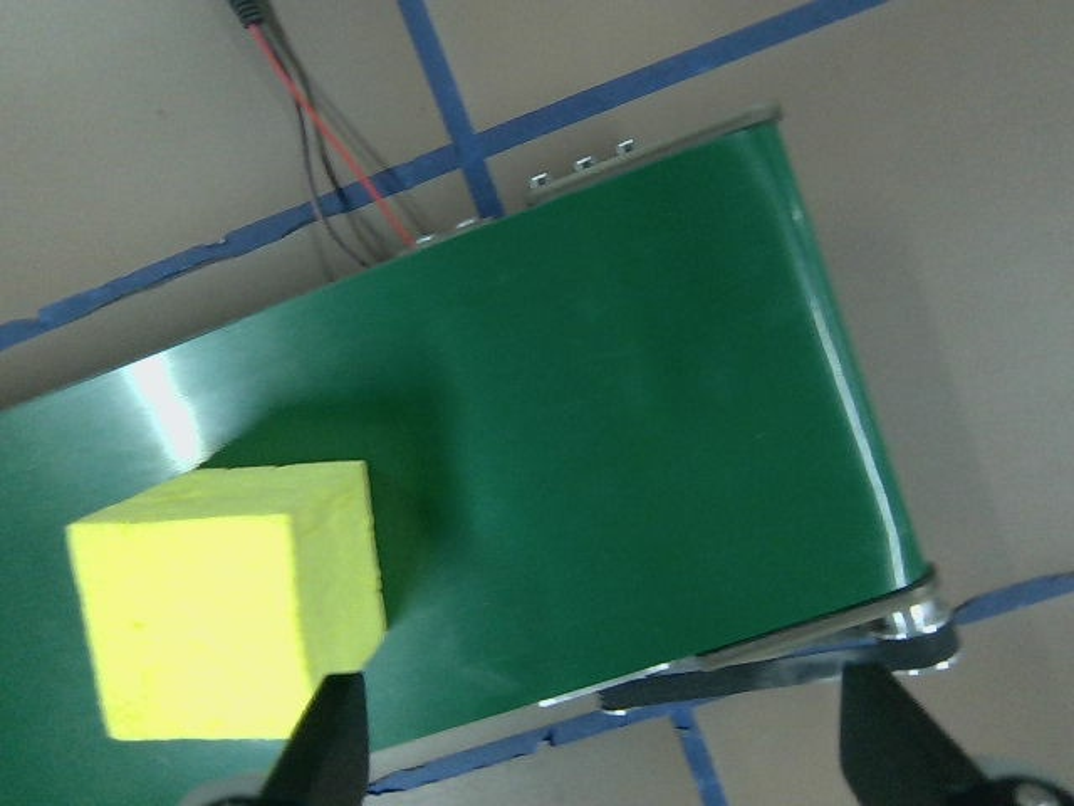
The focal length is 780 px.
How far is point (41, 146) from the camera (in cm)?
31.9
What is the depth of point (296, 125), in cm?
30.9
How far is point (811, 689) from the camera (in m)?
0.321
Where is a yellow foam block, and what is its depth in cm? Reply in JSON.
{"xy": [229, 583], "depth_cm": 20.0}
